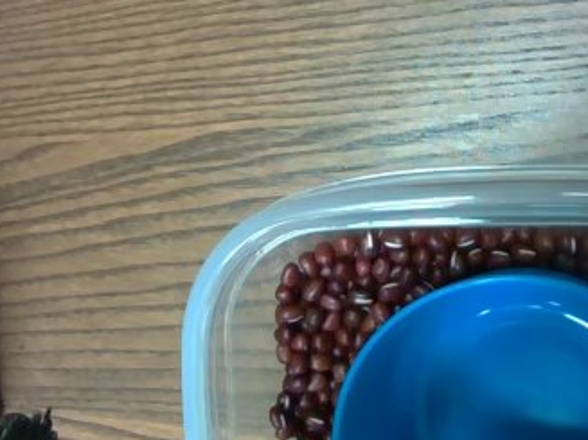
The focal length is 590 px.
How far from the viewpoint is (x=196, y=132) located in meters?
0.23

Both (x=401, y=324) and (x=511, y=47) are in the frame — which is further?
(x=511, y=47)

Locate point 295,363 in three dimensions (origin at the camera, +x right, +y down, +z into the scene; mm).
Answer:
(1, 44, 177)

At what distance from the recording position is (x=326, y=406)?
7.03 inches

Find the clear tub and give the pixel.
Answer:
[213,325]

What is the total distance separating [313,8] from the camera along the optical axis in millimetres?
213

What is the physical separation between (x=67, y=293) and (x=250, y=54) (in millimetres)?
131

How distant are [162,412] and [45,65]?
156 millimetres

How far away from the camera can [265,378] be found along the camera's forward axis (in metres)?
0.23

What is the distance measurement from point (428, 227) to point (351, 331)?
39mm

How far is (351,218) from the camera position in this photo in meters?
0.14

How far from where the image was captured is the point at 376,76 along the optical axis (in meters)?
0.21

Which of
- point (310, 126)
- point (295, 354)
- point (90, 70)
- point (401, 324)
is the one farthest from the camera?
point (90, 70)

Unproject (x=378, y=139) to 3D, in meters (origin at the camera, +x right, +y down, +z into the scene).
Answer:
(0.030, -0.029, 0.206)

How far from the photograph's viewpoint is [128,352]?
0.25 m

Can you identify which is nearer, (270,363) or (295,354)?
(295,354)

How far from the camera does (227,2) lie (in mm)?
226

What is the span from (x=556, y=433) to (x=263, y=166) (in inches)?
5.35
